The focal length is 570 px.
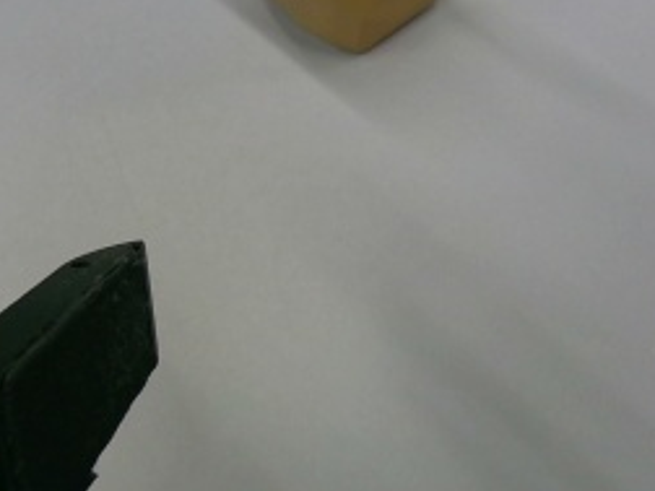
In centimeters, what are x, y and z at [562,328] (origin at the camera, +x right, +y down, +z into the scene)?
(7.4, 2.6, 17.4)

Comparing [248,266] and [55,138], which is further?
[55,138]

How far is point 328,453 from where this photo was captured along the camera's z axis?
0.168 meters

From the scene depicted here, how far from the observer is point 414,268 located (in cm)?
18.8

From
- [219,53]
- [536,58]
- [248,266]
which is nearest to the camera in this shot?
[248,266]

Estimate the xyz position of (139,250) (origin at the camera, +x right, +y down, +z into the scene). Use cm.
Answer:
(-2.9, 0.1, 8.9)

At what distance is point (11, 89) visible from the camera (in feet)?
0.801

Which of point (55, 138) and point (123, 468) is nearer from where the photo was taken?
point (123, 468)

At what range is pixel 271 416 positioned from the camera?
17.4cm

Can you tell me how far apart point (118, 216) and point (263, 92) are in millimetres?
74

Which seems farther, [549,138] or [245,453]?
[549,138]

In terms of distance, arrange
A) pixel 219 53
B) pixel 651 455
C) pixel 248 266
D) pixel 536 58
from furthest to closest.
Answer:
pixel 219 53
pixel 536 58
pixel 248 266
pixel 651 455

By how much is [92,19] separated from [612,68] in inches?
8.82

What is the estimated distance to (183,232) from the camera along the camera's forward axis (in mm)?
205

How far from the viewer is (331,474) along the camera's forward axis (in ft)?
0.543

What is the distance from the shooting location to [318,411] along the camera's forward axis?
0.568ft

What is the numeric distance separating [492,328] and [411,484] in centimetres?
5.2

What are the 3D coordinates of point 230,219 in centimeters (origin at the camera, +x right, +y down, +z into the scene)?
(-3.4, -0.9, 20.4)

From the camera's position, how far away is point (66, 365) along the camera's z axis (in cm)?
7.2

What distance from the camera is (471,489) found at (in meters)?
0.159

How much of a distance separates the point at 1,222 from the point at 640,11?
264mm

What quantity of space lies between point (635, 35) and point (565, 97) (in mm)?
44

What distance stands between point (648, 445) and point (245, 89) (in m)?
0.187
